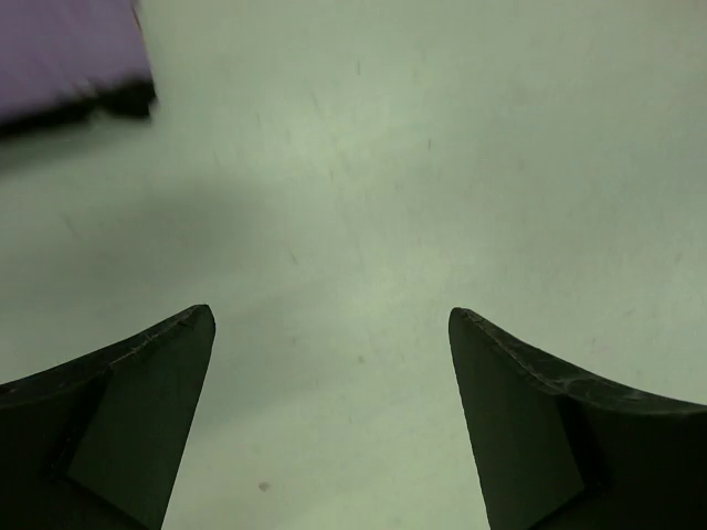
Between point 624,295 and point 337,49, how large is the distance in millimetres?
275

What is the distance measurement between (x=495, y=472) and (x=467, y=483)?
254 millimetres

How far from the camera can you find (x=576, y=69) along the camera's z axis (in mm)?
281

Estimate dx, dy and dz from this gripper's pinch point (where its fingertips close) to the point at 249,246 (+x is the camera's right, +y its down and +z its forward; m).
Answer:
(-0.050, -0.030, 0.100)

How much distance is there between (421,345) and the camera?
0.292 m

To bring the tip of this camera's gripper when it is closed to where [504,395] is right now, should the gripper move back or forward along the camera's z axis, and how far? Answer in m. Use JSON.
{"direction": "back", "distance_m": 0.051}

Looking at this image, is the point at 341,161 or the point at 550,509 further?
the point at 341,161

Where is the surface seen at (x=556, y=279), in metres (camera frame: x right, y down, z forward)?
(0.151, 0.008, 0.309)

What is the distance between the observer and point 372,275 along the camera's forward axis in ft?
0.895

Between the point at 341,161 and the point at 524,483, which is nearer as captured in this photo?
the point at 524,483

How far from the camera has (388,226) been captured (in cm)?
26.9

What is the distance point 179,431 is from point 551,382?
9.9 cm

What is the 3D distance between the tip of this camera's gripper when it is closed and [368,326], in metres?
0.133

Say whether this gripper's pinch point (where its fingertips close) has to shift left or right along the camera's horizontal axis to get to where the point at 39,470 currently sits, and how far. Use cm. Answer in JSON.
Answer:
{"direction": "left", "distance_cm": 4.3}

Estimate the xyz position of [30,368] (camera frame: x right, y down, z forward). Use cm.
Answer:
(-17.1, 5.4, 23.3)

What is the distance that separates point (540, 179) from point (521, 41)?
0.286 feet

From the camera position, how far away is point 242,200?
244 millimetres

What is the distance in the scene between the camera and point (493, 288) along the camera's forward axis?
29.7 cm

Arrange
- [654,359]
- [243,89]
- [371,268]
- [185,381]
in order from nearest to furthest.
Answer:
[185,381] < [243,89] < [371,268] < [654,359]

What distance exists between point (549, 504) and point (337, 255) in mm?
198

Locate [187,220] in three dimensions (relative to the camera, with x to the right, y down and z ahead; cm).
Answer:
(-8.7, -2.7, 23.8)

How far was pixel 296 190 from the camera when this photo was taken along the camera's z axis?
9.85 inches

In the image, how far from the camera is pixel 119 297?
237 mm

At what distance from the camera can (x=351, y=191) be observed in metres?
0.259

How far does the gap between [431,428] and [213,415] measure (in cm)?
15.0

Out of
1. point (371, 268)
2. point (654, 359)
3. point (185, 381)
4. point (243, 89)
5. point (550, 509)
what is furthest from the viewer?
point (654, 359)

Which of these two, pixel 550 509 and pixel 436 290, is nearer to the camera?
pixel 550 509
